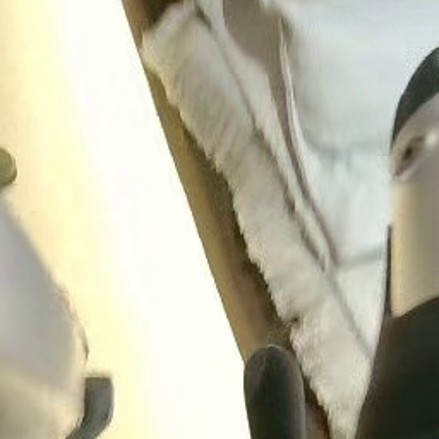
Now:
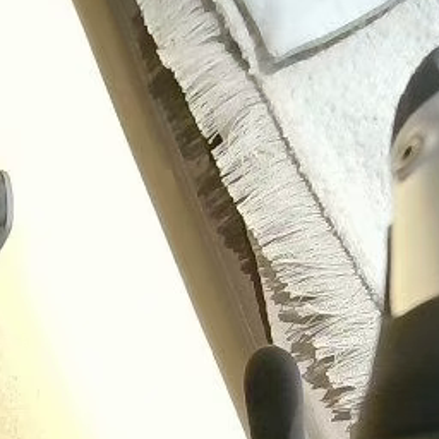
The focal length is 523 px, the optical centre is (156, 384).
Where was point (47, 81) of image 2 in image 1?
[159, 231]
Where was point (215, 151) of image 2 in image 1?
[292, 329]
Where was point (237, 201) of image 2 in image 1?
[310, 374]
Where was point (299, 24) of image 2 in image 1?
[369, 240]
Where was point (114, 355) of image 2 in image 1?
out of view
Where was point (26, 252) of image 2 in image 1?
[127, 379]
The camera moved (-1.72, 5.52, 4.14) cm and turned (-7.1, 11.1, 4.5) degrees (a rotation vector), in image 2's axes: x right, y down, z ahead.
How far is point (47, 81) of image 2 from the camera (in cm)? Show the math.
Match in image 1: (159, 231)
Lens distortion: small
Without the rotation = (159, 231) rotated by (7.1, -11.1, -4.5) degrees = (39, 158)
Shift in y = 158 − 81 = 77 px
Pixels from centre = 158 − 384 = -226 px
Depth = (focal length × move down − pixels from centre × move ahead) ÷ shift = (523 × 5.52 − (-226) × 4.14) ÷ 77 = (2886.96 − (-935.64)) ÷ 77 = 3822.6 ÷ 77 = 49.6 cm
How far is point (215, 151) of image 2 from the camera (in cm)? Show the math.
Match in image 1: (292, 329)
Lens distortion: small
Without the rotation = (292, 329) rotated by (7.1, -11.1, -4.5) degrees = (182, 258)
Shift in y = 258 − 151 = 107 px
Pixels from centre = 258 − 384 = -126 px
Depth = (focal length × move down − pixels from centre × move ahead) ÷ shift = (523 × 5.52 − (-126) × 4.14) ÷ 107 = (2886.96 − (-521.64)) ÷ 107 = 3408.6 ÷ 107 = 31.9 cm
